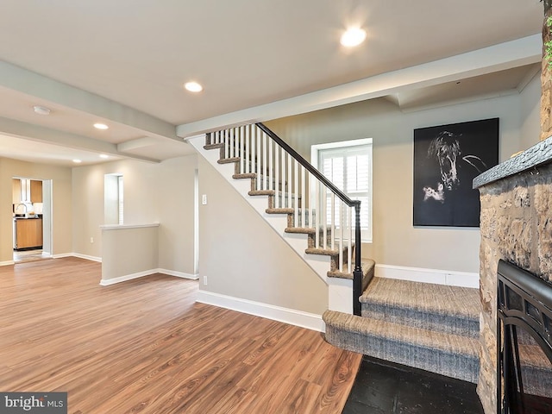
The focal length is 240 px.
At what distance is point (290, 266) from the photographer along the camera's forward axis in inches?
114

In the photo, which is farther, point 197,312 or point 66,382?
point 197,312

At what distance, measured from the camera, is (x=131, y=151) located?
4.43 m

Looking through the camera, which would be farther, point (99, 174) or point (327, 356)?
point (99, 174)

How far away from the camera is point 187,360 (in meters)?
2.13

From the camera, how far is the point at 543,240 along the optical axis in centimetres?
89

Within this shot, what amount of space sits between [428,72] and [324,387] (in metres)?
2.61

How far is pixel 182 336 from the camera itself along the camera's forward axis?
2.54 meters

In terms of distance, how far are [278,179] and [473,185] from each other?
1914 millimetres

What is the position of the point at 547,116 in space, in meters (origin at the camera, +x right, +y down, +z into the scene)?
(1.27, -0.43, 1.14)

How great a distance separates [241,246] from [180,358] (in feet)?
4.59

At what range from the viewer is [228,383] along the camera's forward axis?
1.87 m

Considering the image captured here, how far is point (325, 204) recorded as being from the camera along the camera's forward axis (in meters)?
2.70

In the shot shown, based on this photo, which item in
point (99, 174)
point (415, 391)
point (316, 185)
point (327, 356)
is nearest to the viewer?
point (415, 391)

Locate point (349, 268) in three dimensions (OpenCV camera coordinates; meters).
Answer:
(0.76, 0.63, 2.50)

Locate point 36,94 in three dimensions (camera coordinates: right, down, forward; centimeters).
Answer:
(-206, -97, 210)

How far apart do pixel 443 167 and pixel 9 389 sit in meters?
4.47

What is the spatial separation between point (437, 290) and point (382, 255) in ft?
2.35

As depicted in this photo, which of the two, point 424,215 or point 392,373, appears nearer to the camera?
point 392,373

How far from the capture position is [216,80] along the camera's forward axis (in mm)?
2221

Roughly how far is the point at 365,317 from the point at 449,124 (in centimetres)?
244

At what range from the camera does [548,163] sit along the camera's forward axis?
2.71 feet

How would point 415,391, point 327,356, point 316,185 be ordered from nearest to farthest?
point 415,391 < point 327,356 < point 316,185
